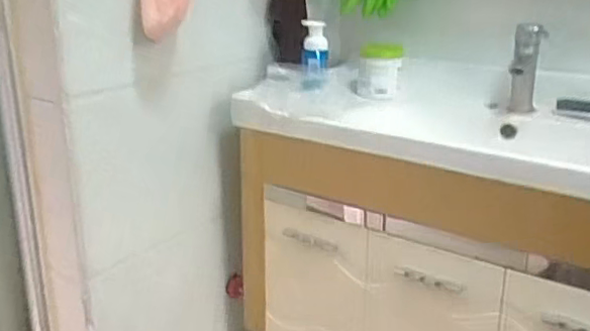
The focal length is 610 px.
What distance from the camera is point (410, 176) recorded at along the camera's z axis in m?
0.918

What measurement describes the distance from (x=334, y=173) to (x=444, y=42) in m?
0.434

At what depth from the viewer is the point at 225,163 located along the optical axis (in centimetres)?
122.2

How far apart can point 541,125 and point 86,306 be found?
2.835ft

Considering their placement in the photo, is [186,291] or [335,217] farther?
[186,291]

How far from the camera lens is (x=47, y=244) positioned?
969 mm

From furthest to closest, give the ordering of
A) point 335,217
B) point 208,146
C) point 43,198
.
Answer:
point 208,146 > point 335,217 > point 43,198

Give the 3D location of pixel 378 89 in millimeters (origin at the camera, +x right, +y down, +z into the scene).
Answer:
(170, -157, 1266)

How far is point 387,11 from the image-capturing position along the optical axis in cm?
134.5

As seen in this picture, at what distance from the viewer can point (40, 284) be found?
0.986m

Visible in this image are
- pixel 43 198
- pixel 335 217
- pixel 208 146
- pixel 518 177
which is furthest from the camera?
pixel 208 146

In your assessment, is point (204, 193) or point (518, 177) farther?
point (204, 193)

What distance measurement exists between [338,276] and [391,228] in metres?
0.143

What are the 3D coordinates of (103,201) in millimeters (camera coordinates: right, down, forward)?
(-335, 63, 1048)

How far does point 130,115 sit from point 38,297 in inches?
13.35

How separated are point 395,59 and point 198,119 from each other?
1.384ft

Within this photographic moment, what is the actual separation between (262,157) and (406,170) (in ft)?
0.956

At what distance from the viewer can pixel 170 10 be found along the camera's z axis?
970 millimetres

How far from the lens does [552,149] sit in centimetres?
110.4

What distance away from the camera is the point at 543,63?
1.126m

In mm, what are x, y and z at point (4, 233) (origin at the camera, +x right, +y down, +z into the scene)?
(-156, 37, 320)

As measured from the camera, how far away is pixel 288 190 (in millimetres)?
1086

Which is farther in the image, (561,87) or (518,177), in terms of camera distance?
(561,87)
